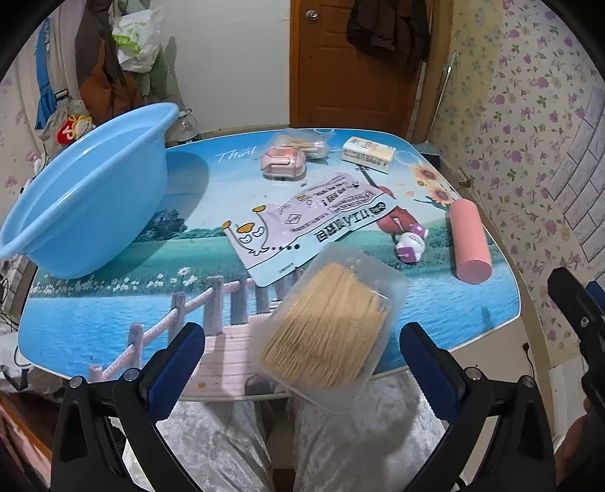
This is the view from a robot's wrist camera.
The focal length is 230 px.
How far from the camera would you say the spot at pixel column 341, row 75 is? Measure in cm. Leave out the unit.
115.1
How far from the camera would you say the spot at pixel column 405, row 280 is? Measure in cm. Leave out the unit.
16.6
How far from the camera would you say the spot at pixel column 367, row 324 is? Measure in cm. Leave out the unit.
14.4
